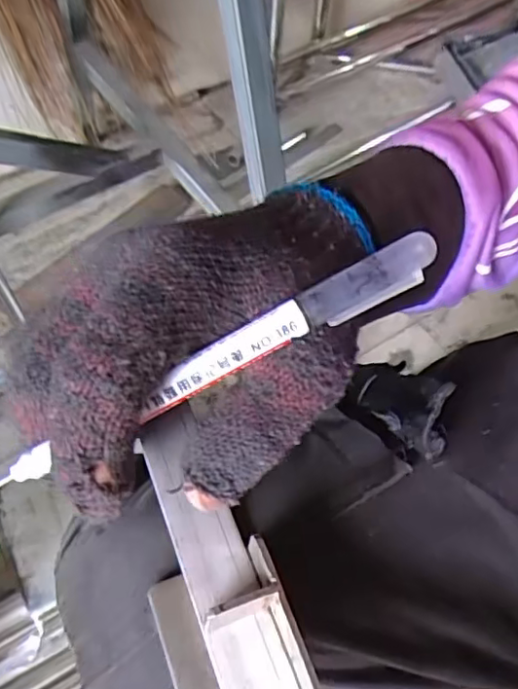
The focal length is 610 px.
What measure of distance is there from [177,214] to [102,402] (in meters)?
0.857

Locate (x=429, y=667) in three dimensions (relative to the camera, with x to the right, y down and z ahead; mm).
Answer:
(75, 140, 251)

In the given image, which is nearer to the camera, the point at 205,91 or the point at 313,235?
the point at 313,235

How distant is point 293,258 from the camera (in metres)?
0.206

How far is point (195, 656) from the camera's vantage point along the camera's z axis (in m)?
0.202

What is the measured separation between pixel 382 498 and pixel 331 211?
11.5 cm

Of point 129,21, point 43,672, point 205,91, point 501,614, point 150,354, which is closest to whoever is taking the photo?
point 150,354

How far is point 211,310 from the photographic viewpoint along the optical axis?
19.0cm

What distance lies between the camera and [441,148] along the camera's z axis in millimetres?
279

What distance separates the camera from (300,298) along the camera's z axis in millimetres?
192

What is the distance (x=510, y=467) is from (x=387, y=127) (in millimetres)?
1009

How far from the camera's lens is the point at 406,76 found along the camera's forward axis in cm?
120.9

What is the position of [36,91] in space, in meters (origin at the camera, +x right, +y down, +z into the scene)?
(-0.323, -0.361, 0.929)

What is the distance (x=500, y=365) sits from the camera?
0.323 metres

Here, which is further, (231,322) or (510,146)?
(510,146)

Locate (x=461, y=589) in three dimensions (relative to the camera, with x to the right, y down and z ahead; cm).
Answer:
(8.8, 10.7, 25.6)

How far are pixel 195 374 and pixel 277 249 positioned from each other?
50 mm

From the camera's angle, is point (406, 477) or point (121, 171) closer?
point (406, 477)

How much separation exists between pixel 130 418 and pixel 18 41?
2.800 feet

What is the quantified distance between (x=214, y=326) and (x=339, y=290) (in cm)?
4.0

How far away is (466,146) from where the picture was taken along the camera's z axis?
27.9 cm

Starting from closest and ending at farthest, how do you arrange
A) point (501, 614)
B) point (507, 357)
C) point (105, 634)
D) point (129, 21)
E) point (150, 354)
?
point (150, 354)
point (105, 634)
point (501, 614)
point (507, 357)
point (129, 21)

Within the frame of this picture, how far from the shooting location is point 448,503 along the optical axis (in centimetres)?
25.3
